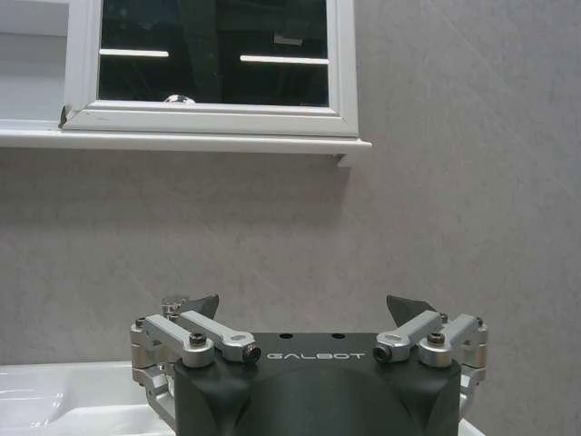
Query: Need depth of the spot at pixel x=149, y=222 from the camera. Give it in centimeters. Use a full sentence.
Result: The camera is separated from the spot at pixel x=149, y=222 by 66.1 cm.
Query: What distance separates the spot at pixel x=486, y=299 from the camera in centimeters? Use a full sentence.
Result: The distance from the camera to the spot at pixel x=486, y=299 is 70.8 cm.
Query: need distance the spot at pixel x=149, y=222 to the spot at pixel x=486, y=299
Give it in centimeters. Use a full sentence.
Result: From the spot at pixel x=149, y=222 to the spot at pixel x=486, y=299 it is 67.6 cm.
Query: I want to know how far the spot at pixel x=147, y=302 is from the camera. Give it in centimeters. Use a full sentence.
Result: By my estimate, the spot at pixel x=147, y=302 is 64.6 cm from the camera.
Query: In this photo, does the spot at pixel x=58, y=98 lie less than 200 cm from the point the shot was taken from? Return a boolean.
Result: true
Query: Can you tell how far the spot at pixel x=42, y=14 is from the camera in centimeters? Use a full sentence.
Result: The distance from the camera to the spot at pixel x=42, y=14 is 63.0 cm.
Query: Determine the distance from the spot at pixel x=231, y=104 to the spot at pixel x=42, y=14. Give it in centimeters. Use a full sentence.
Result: The estimated distance from the spot at pixel x=42, y=14 to the spot at pixel x=231, y=104 is 38.3 cm.
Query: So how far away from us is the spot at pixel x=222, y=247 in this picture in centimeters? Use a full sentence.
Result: The scene depth at the spot at pixel x=222, y=247 is 66.9 cm.
